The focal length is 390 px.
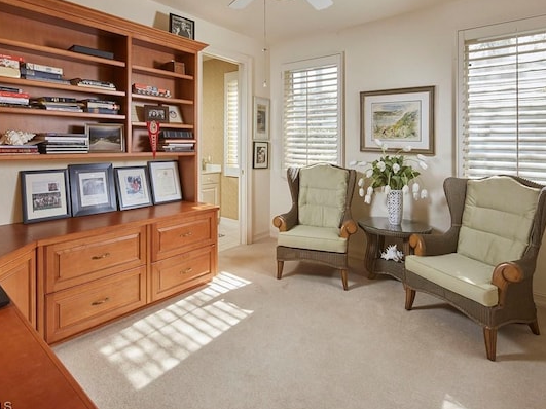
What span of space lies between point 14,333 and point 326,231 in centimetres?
290

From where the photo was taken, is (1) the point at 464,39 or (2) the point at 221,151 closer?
(1) the point at 464,39

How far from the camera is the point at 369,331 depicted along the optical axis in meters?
2.73

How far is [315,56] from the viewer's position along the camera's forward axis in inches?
180

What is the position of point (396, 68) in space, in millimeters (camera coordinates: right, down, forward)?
(1259, -1391, 3933)

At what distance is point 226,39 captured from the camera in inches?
172

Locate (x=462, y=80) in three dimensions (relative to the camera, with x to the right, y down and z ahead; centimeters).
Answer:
(171, -112, 349)

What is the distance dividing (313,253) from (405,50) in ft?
7.29

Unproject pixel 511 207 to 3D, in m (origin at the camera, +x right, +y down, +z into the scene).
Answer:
(1.73, 0.02, 2.81)

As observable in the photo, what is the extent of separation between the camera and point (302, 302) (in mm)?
3211

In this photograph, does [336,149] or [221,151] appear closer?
[336,149]

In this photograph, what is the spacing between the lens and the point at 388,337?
8.65 ft

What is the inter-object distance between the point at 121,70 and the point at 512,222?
321 centimetres

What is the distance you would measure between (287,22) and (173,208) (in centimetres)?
234

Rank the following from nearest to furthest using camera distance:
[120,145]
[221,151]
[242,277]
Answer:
[120,145]
[242,277]
[221,151]

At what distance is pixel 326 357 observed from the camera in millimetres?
2385

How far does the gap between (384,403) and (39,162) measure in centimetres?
283

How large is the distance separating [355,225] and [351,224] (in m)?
0.04

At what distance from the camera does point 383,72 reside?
159 inches

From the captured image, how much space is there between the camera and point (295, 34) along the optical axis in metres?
4.55

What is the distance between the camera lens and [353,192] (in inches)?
162

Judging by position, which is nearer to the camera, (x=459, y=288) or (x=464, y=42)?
(x=459, y=288)

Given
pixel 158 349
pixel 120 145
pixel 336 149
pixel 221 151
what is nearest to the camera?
pixel 158 349
